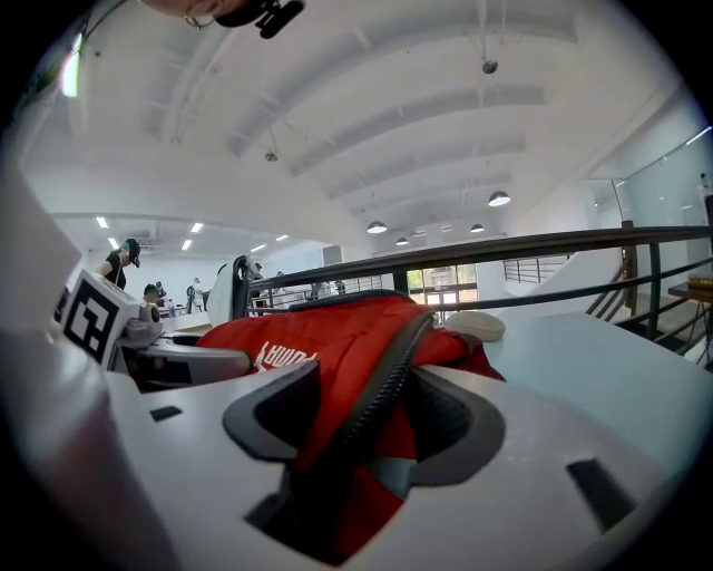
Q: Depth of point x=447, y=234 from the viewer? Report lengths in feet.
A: Depth: 21.0 ft.
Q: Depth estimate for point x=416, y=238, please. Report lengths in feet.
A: Point x=416, y=238 sits about 24.2 ft away.
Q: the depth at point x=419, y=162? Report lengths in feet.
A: Roughly 12.2 ft.
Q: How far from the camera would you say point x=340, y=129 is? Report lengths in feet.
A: The camera is 8.8 ft from point x=340, y=129.
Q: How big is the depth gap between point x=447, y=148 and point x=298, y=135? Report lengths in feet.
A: Roughly 1.6 ft farther from the camera.
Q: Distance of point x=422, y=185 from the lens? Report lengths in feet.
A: Approximately 15.1 ft.
